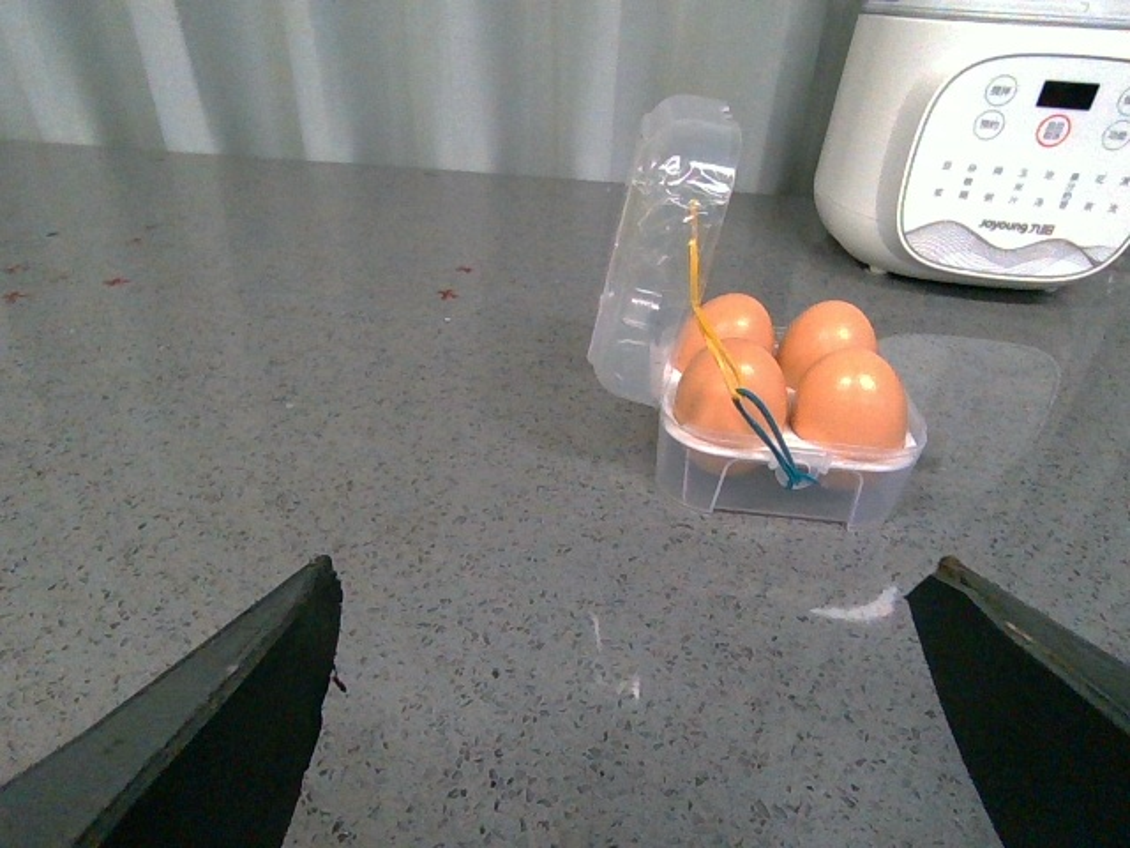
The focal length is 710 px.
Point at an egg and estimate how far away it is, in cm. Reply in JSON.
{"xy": [850, 405], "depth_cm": 24.7}
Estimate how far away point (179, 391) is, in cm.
32.5
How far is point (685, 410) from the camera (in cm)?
26.0
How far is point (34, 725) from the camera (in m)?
0.18
